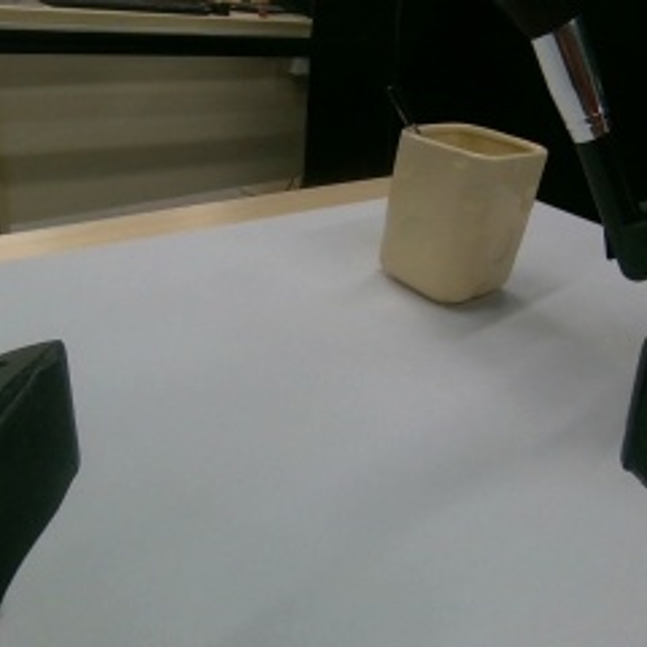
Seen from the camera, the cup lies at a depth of 15 in.
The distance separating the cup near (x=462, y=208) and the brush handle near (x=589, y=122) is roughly 5 in.
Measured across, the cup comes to 4 in.
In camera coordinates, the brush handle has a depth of 10 in.
